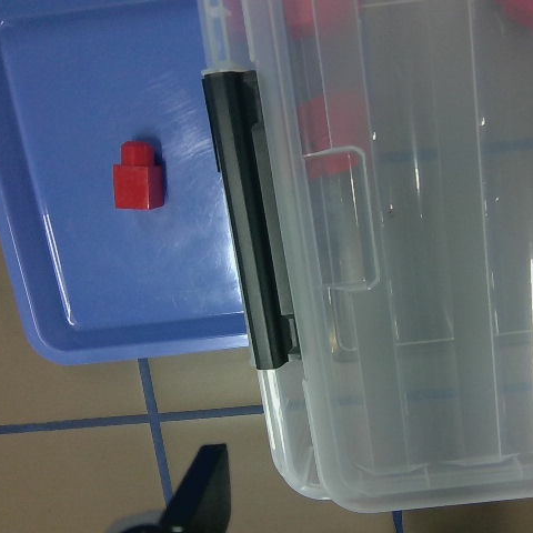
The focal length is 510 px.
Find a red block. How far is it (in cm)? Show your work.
Pixel: (138, 183)
Endpoints: (138, 141), (138, 209)
Apparent size = 209 − 141 = 68 px
Real size ≈ 5.9 cm
Distance = focal length × real size ÷ apparent size = 510 × 5.9 ÷ 68 = 44.2 cm
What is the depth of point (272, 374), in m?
0.325
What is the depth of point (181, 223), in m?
0.482
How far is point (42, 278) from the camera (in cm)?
48.2
